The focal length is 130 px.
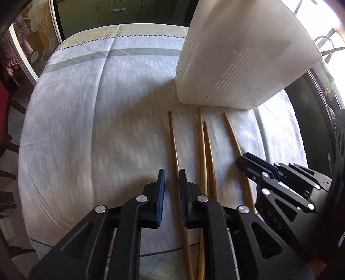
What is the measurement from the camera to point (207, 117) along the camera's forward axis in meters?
0.17

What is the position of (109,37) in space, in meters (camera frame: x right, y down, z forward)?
(-0.123, -0.204, 0.180)

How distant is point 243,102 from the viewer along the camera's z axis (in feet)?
0.53

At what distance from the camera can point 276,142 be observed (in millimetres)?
188

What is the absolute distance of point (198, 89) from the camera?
0.437 ft

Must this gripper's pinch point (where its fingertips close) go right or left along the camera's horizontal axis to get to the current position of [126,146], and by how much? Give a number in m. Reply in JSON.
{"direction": "left", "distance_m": 0.046}

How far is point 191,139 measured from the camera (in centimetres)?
15.1

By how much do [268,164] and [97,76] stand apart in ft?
0.81

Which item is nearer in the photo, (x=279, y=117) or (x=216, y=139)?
(x=216, y=139)

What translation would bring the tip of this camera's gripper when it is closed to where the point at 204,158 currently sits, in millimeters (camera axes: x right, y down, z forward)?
(37, -16, 13)

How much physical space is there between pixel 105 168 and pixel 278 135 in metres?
0.29

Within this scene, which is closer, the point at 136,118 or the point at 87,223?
the point at 87,223

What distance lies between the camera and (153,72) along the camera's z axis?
0.17 meters

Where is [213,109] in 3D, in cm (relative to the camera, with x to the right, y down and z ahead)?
(5.8, -4.4, 17.1)

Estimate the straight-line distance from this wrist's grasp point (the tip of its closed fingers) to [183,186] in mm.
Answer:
38

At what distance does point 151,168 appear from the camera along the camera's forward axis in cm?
13.2

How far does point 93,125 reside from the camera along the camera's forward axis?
0.430 feet

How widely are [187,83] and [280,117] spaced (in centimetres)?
23.9

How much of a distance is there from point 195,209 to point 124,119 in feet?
0.38

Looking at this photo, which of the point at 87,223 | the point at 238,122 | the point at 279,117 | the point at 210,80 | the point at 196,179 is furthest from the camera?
the point at 279,117

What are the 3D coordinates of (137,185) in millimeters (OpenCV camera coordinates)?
(-34, 45, 124)

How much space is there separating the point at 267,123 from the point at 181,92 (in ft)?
0.57

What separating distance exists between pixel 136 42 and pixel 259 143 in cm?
27.1

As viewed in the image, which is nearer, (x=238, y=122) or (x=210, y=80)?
(x=210, y=80)

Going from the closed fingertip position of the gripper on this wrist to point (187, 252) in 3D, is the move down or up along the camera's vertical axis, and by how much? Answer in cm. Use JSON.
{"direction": "down", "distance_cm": 9.1}

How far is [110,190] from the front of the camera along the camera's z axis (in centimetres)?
11.7

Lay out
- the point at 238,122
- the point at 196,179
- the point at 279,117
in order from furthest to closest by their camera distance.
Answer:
1. the point at 279,117
2. the point at 238,122
3. the point at 196,179
